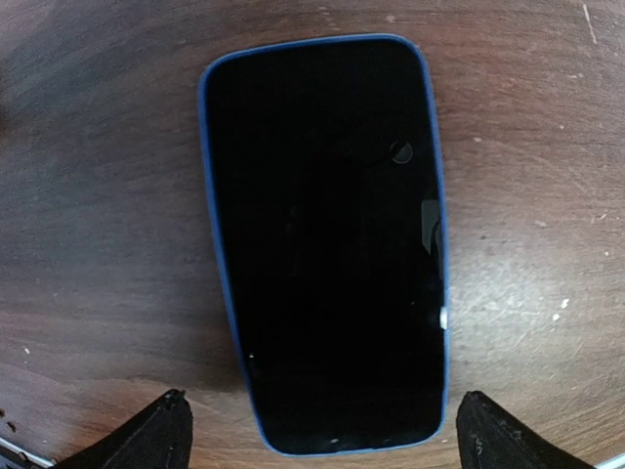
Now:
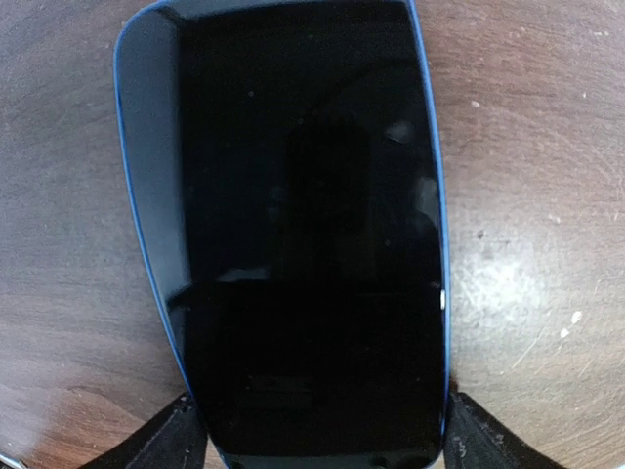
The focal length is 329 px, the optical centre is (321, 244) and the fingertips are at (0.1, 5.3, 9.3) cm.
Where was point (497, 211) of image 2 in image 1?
[495, 218]
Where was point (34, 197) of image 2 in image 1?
[117, 205]
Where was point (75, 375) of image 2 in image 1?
[137, 365]
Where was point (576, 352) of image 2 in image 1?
[568, 334]
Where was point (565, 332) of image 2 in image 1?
[557, 316]
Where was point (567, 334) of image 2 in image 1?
[559, 318]
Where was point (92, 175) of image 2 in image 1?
[178, 188]
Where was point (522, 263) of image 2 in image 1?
[517, 258]
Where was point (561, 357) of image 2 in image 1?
[555, 338]
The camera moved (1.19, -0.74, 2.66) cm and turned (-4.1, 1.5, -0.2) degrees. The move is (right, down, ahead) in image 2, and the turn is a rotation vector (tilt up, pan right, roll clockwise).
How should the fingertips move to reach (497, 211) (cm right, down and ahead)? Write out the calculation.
In image 1: (495, 218)
Lens distortion: significant, but it mostly cancels in the depth
With the camera's turn undone = (495, 218) rotated by (4.1, -1.5, 0.2) degrees = (486, 195)
Parallax in y = 195 − 211 = -16 px
Pixels from centre = 195 − 244 = -49 px
Depth = (focal length × move down − pixels from centre × move ahead) ÷ parallax = (329 × (-0.74) − (-49) × 2.66) ÷ (-16) = (-243.46 − (-130.34)) ÷ (-16) = -113.12 ÷ (-16) = 7.1 cm
Right of the camera ≈ 4.2 cm
Down from the camera ≈ -0.8 cm
From the fingertips = (right, down, depth) − fingertips = (4.2, -0.8, 7.1) − (0.1, 5.3, 9.3) = (4.1, -6.1, -2.2) cm
Between the fingers? no
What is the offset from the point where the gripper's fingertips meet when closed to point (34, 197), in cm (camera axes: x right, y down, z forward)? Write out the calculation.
In image 1: (117, 205)
Lens distortion: too large to triangulate
Depth ≈ 7.7 cm
Right of the camera ≈ -9.2 cm
Down from the camera ≈ -1.5 cm
From the fingertips = (right, down, depth) − fingertips = (-9.2, -1.5, 7.7) − (0.1, 5.3, 9.3) = (-9.3, -6.8, -1.6) cm
Between the fingers? no
